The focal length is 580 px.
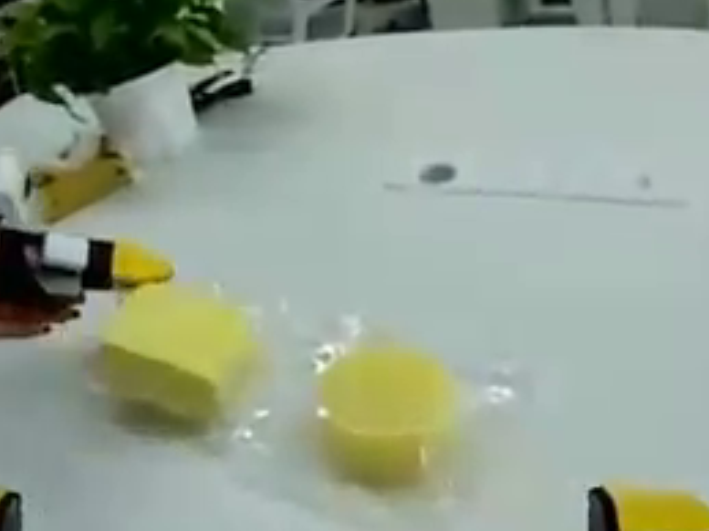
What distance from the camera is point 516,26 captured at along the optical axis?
3.092m

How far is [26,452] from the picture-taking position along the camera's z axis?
1.211 ft

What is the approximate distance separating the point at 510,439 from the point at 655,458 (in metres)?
0.086

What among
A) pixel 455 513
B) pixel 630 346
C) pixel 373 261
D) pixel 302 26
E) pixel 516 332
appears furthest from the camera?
pixel 302 26

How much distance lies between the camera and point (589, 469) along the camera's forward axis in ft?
0.933

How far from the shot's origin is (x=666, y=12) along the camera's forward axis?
2460 mm

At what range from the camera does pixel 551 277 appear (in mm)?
421

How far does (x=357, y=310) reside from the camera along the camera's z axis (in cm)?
44.0

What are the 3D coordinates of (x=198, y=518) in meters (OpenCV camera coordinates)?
(-0.089, 0.150, 0.308)

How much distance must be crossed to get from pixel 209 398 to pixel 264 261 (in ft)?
0.619

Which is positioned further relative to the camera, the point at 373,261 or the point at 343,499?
the point at 373,261

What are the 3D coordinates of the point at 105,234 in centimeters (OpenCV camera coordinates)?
(-29.5, -3.6, 64.2)

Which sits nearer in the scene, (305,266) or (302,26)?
(305,266)

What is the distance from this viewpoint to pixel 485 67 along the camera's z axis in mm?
848

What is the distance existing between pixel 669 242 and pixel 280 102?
2.133 feet

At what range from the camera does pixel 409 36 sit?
3.577 ft

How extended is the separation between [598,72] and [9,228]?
753 mm

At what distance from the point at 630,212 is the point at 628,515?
1.427 ft

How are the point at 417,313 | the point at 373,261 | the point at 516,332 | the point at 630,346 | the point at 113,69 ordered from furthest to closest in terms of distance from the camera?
the point at 113,69 > the point at 373,261 > the point at 417,313 > the point at 516,332 > the point at 630,346

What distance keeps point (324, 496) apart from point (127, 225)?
0.455m

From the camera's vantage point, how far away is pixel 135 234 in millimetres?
624

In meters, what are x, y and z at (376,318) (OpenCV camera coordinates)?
(0.016, 0.039, 0.426)

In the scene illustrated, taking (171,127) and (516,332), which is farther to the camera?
(171,127)
